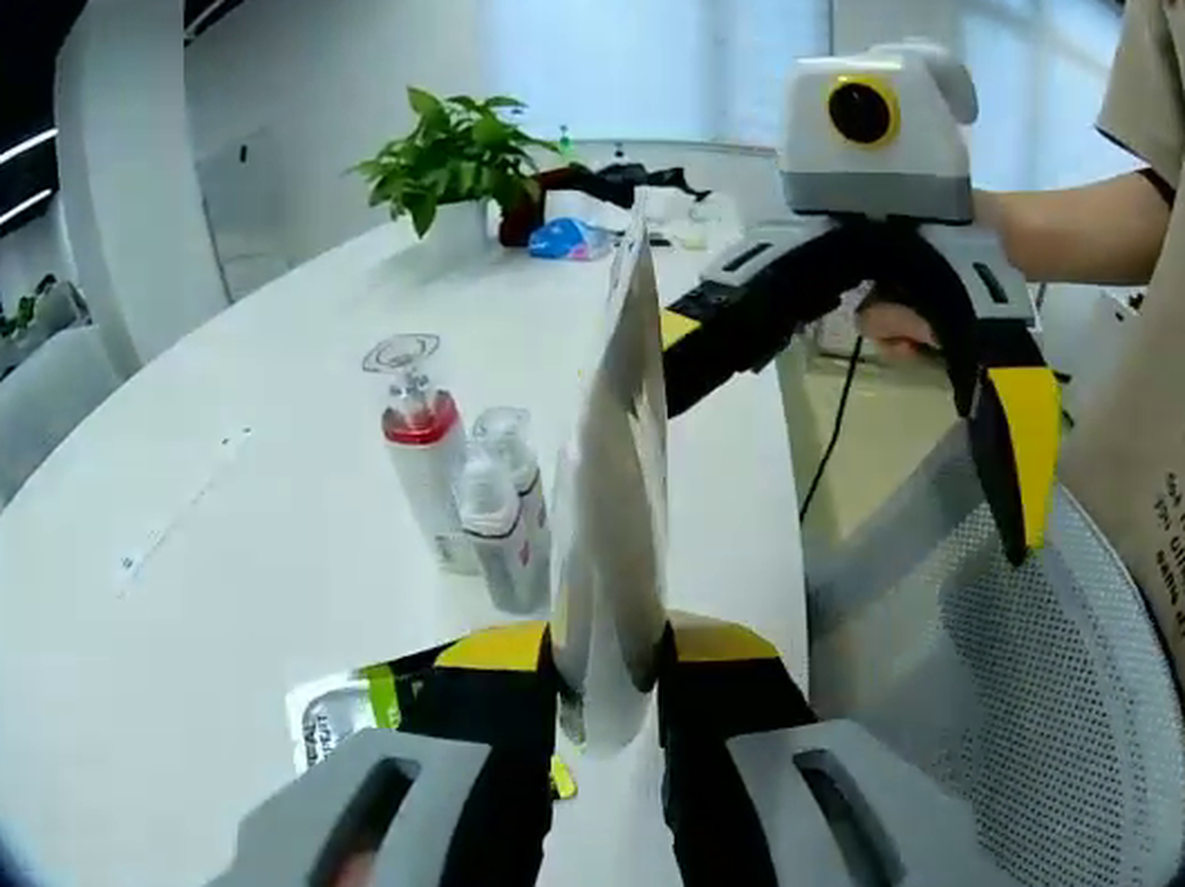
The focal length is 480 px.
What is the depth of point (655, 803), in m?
0.183
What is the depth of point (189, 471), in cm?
40.2
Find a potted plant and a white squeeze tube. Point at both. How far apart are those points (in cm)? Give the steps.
Potted plant: at (460, 157), depth ≈ 77.2 cm
White squeeze tube: at (489, 507), depth ≈ 23.2 cm
Difference in the image plane ≈ 56.7 cm
Depth difference = 77.2 − 23.2 = 54.0 cm
Total distance = √(difference in the image plane² + depth difference²) = √(56.7² + 54.0²) = 78.3 cm
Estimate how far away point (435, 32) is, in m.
1.631
